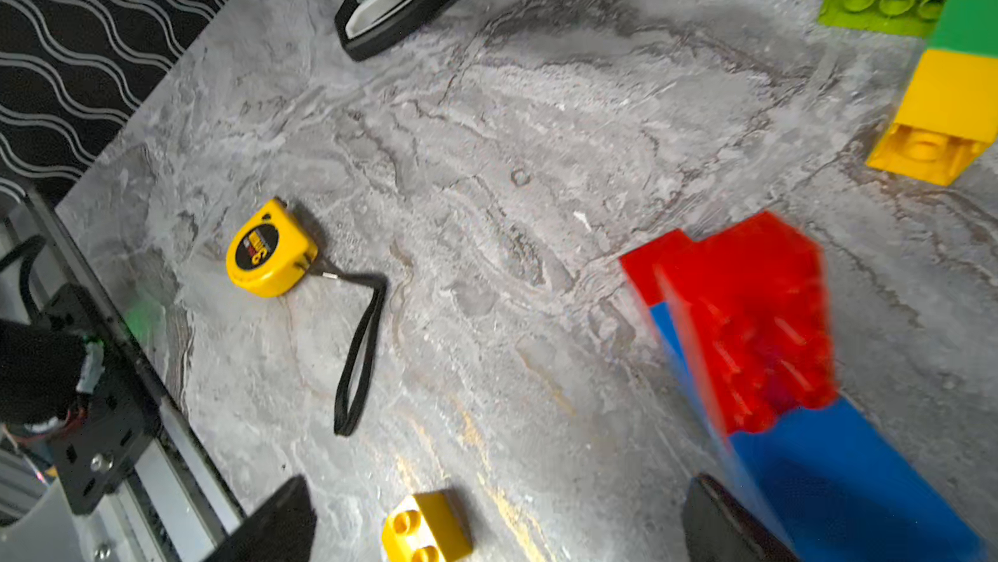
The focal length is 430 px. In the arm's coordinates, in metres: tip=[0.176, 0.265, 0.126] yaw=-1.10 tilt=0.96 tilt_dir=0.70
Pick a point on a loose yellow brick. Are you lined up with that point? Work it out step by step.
Loose yellow brick: pixel (425, 538)
Going straight down, the gripper lands at: (584, 496)
Offset right in the image ≈ -0.065 m
Offset up in the image ≈ -0.015 m
Image right, in the arm's axes = (cos(yaw), sin(yaw)) = (cos(-1.10), sin(-1.10)) = (0.454, -0.891)
Image up, in the arm's axes = (-sin(yaw), cos(yaw)) = (0.891, 0.454)
Move = offset right · image right + offset up · image up = -0.065 · (0.454, -0.891) + (-0.015) · (0.891, 0.454) = (-0.043, 0.051) m
Goal = tip + move = (0.176, 0.265) + (-0.043, 0.051) = (0.133, 0.316) m
Distance to move = √((-0.043)² + 0.051²) = 0.067 m
Lined up (within 0.02 m)? 0.067 ≥ 0.02, so no
